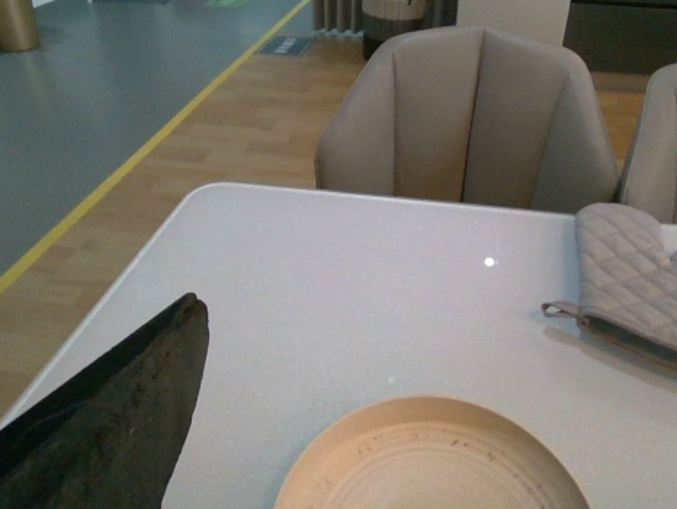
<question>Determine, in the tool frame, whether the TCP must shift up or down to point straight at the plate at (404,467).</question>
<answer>down</answer>
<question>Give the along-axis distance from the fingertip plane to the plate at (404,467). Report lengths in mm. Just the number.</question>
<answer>205</answer>
